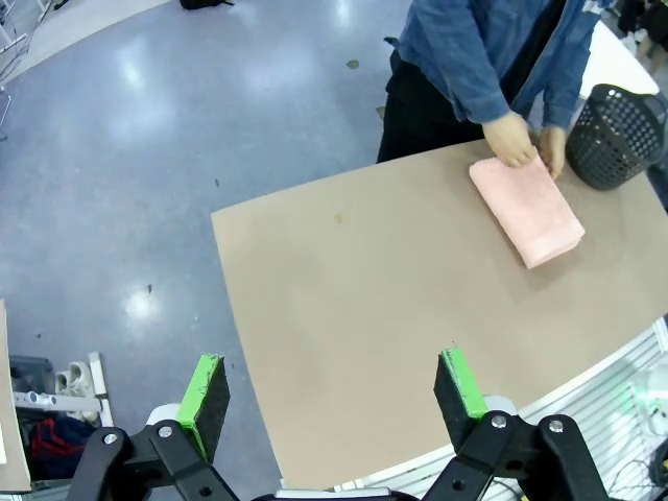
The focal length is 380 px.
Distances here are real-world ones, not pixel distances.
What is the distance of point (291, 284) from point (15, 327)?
1.904 m

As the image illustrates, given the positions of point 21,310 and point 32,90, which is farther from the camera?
point 32,90

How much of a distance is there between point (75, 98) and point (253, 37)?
4.486 feet

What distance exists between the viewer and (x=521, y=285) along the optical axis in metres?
0.730

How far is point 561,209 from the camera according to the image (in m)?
0.725

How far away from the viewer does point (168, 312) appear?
5.231ft

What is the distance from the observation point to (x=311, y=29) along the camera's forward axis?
227.2cm

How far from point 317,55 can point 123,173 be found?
137.6 cm

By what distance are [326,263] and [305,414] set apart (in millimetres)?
294

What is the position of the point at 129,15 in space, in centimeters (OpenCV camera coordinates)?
(-173.8, -206.1, 244.2)

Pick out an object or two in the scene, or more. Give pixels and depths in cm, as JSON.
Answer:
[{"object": "towel", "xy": [524, 209], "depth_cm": 72.4}]

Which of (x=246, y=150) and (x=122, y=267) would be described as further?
(x=246, y=150)

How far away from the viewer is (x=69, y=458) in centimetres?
118.6

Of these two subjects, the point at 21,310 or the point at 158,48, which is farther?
the point at 158,48

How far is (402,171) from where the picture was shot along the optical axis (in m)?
0.824

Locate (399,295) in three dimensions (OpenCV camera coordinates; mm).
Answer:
(128, 77, 724)

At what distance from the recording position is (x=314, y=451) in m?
0.620

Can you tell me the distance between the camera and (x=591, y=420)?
0.747m
